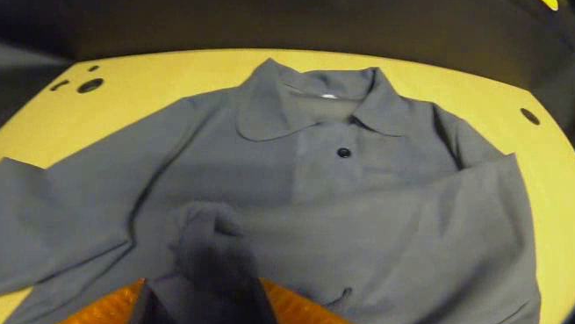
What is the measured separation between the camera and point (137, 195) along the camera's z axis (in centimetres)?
22.3

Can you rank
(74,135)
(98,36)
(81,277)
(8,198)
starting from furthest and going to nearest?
(98,36) > (74,135) > (8,198) > (81,277)

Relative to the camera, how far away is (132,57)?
0.465 m

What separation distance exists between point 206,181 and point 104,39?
0.405m

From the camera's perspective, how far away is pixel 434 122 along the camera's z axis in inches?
13.06

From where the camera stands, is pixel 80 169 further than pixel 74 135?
No

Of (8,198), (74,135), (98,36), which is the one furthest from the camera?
(98,36)

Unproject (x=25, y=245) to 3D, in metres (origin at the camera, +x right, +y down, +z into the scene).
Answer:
(-0.218, 0.086, 0.152)

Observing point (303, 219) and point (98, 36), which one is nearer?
point (303, 219)

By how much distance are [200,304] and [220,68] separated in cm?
38.8

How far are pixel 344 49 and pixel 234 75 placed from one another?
22.0 centimetres

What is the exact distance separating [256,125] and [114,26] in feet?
1.161

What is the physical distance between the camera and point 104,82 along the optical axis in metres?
0.393

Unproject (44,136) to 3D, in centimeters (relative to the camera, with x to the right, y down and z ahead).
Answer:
(-33.5, -4.4, 28.4)

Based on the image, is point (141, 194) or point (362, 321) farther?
point (141, 194)

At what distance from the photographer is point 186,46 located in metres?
0.460

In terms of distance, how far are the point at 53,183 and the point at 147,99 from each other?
0.193m

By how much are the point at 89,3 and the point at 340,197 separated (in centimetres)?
49.5

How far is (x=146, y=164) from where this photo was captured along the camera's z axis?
25.2cm

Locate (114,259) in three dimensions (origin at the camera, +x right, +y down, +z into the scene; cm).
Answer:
(-12.8, 8.8, 17.4)

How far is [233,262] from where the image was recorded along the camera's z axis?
0.188 m

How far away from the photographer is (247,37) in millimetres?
450

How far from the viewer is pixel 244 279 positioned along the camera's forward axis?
177 millimetres
